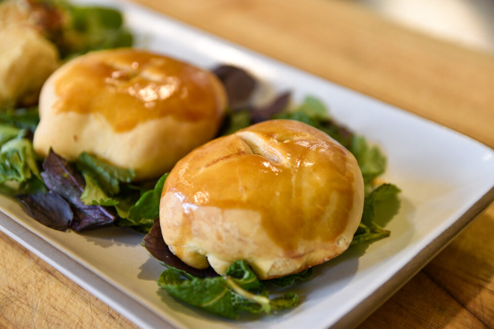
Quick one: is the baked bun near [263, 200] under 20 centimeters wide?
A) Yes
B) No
A
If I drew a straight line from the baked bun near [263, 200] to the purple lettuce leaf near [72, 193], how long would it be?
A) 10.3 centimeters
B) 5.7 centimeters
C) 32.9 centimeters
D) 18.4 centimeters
A
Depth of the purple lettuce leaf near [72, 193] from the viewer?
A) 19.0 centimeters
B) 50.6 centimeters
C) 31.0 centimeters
C
